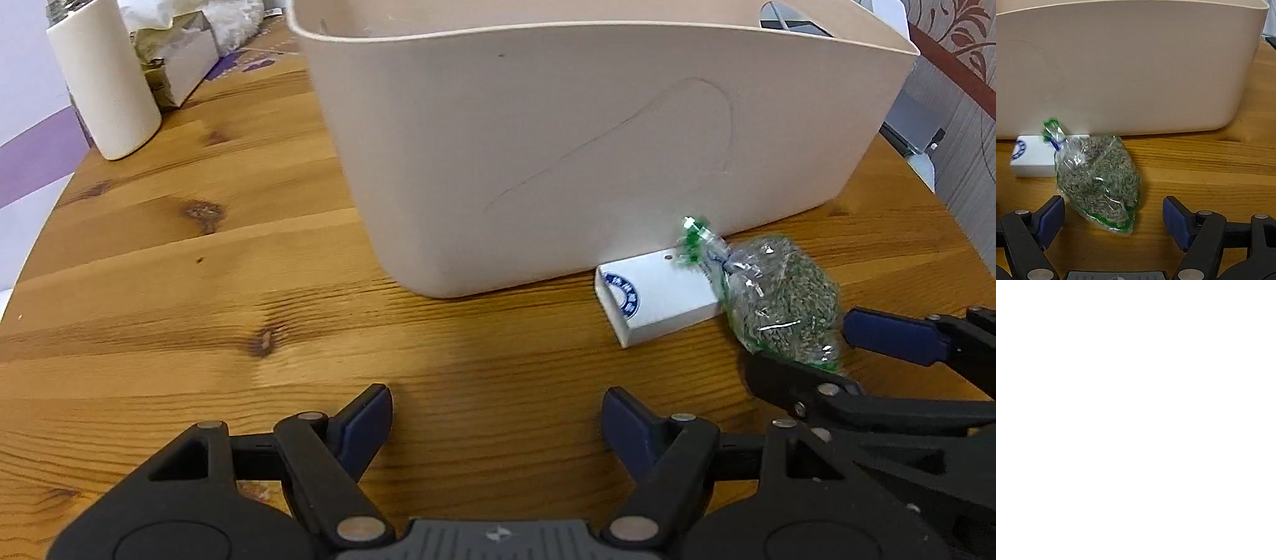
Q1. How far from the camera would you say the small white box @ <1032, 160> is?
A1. 178 mm

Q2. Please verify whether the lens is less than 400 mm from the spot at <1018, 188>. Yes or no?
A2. Yes

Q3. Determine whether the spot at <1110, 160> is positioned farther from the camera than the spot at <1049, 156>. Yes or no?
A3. No

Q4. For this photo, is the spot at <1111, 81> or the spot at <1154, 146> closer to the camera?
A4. The spot at <1111, 81>

